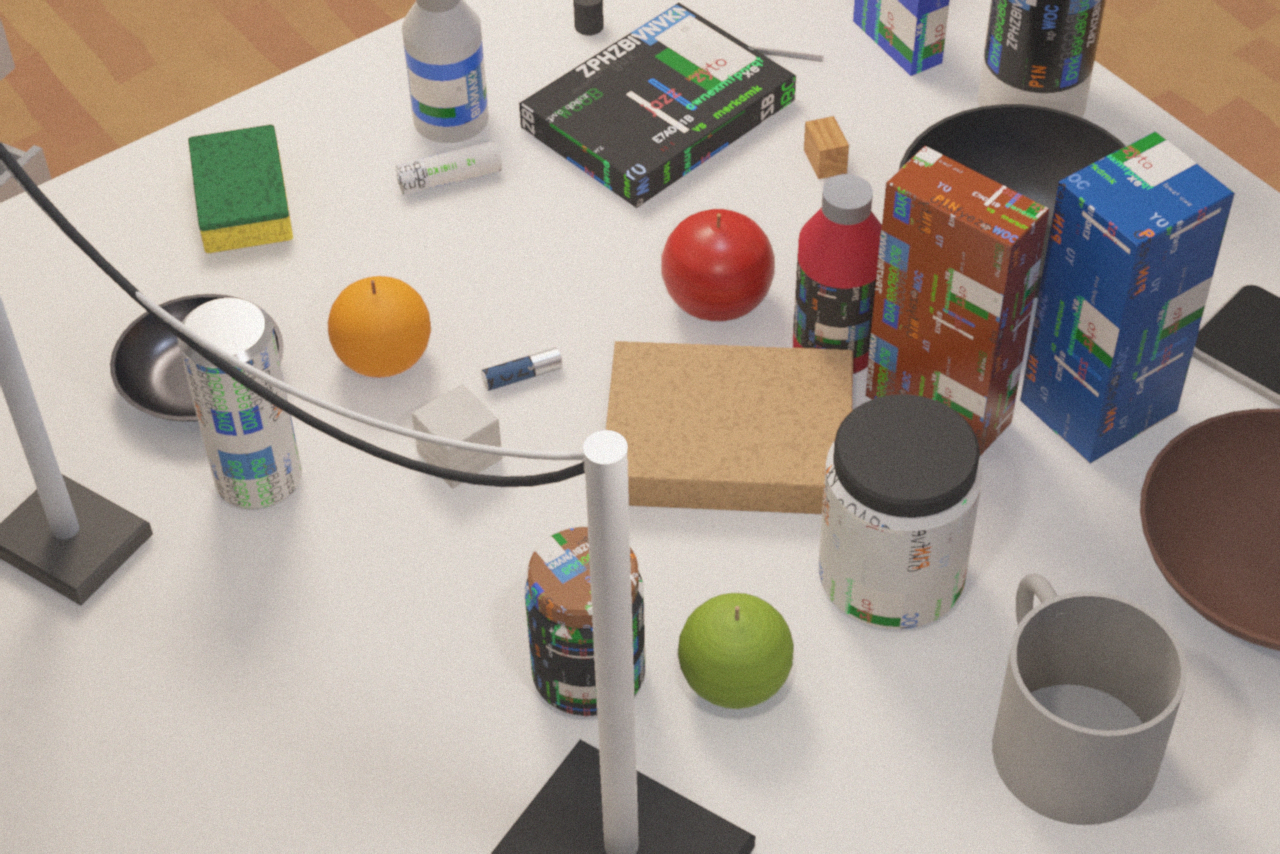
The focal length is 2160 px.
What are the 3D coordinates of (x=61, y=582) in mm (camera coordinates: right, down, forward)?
(-333, 90, 1242)

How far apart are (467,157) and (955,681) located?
1.676ft

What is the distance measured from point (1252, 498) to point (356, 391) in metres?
0.551

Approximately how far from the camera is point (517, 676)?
3.976 feet

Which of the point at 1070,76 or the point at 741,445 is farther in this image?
the point at 1070,76

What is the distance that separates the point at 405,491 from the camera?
1.301 meters

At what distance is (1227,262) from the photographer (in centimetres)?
141.9

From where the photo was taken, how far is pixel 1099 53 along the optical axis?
8.753 feet

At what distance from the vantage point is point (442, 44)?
4.738 ft

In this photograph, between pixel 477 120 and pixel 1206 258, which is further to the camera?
pixel 477 120

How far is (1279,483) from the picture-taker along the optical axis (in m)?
1.282

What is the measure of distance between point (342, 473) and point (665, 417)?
7.86 inches

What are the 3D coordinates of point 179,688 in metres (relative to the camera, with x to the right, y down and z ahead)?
(-0.258, 0.147, 1.210)

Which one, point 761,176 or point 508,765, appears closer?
point 508,765

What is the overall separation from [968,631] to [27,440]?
539 millimetres

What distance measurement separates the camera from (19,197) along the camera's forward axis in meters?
1.477

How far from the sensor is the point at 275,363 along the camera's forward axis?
1223 mm
